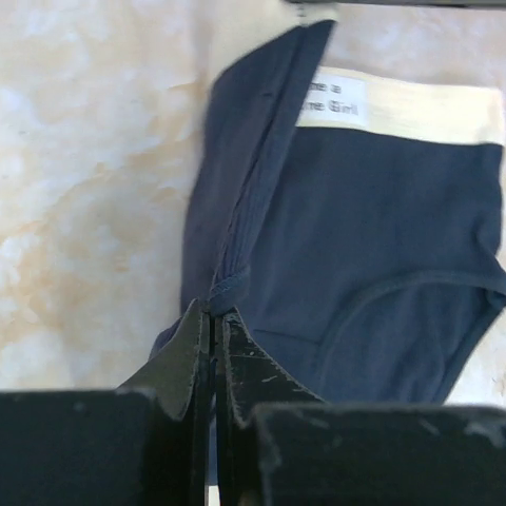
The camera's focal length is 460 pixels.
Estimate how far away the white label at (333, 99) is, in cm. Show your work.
Real size ≈ 3.0 cm
Opposite edges: (333, 124), (335, 74)
Size in the image = sqrt((335 - 333)^2 + (124 - 74)^2) = 50 px
Depth = focal length * real size / size in the image = 460 * 3.0 / 50 = 27.6 cm
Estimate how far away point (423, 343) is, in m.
0.273
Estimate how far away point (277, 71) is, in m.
0.200
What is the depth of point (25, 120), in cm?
23.1
